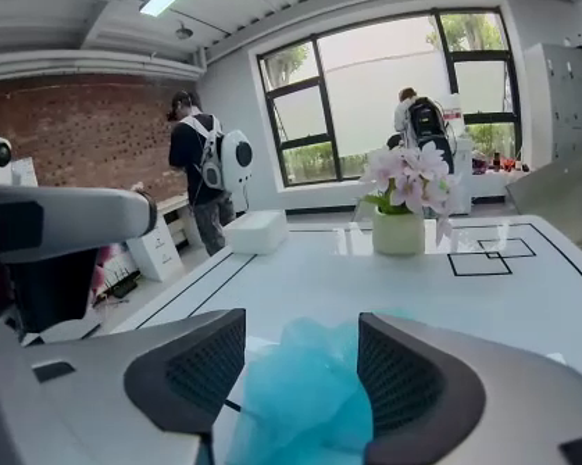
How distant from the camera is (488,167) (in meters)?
1.968

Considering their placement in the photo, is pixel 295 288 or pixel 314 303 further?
pixel 295 288

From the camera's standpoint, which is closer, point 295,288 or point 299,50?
point 295,288

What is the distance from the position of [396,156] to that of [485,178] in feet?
9.237

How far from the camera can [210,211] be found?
4.985ft

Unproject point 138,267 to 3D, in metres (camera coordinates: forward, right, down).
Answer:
(2.201, -1.806, 0.442)

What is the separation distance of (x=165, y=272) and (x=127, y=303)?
518 mm

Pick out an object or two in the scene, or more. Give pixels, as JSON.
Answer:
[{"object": "blue wad", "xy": [302, 414]}]

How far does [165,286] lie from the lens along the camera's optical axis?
6.501 feet

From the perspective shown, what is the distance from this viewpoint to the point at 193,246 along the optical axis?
2865 mm

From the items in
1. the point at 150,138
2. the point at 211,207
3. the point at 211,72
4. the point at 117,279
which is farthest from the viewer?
the point at 211,72

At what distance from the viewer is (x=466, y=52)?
5.141ft

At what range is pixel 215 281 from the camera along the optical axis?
16.73 inches

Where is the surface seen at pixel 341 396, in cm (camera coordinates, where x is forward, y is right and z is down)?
(13.5, 3.6, 12.3)

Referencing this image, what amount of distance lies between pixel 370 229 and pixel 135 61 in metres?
3.118

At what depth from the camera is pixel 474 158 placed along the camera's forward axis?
6.464 feet

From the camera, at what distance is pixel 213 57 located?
249.8 centimetres

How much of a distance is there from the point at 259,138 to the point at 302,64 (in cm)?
127.7
